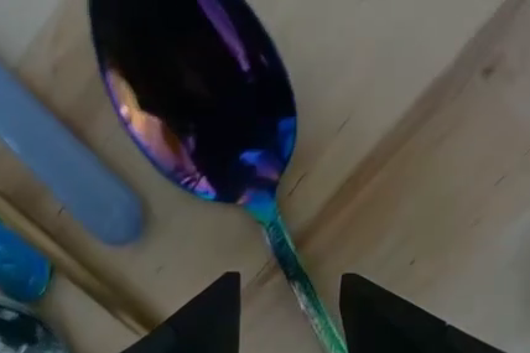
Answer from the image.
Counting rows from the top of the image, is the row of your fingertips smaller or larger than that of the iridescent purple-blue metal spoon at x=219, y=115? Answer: larger
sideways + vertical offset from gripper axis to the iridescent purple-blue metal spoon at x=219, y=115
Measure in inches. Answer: 0.8 in left; 1.8 in up
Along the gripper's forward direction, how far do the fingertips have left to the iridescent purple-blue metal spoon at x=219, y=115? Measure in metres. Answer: approx. 0.006 m
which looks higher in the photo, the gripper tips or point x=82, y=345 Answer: the gripper tips
